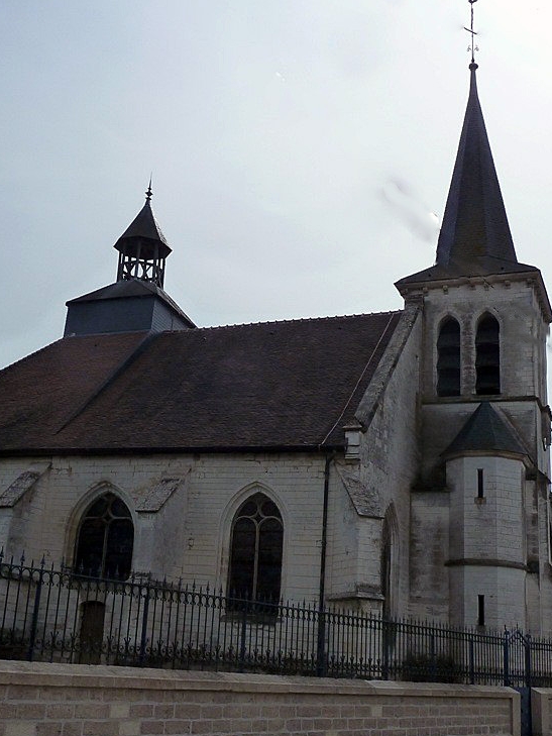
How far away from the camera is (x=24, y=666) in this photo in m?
7.86

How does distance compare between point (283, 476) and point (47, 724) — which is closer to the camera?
point (47, 724)

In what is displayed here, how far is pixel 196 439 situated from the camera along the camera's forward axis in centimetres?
2054

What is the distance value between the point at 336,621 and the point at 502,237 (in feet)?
57.9

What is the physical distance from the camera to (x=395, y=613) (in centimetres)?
2031

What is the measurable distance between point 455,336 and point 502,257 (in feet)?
9.94

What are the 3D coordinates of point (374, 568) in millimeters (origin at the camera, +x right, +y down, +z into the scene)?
(2065, 4194, 17607)

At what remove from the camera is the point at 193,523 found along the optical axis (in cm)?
2002

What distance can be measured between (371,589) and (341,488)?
7.76 ft

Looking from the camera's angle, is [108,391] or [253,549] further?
[108,391]

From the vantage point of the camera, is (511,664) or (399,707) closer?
(399,707)

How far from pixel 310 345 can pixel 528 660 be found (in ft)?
37.2

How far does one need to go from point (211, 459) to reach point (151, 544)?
2.61 metres

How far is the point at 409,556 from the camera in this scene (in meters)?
21.6

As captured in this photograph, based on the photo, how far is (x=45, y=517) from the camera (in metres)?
21.2

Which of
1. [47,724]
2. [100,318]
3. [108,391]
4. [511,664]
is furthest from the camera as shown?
[100,318]

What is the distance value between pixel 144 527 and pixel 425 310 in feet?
37.6

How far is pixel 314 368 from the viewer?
2295 cm

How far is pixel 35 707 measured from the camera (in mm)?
7812

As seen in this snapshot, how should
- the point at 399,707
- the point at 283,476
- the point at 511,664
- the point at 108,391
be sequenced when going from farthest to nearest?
1. the point at 108,391
2. the point at 283,476
3. the point at 511,664
4. the point at 399,707

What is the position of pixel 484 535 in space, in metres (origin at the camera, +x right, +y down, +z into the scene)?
(5.16, 4.14, 20.84)

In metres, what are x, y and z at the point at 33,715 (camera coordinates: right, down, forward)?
(-2.23, 3.20, 7.78)

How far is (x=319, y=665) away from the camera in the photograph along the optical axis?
11653 mm
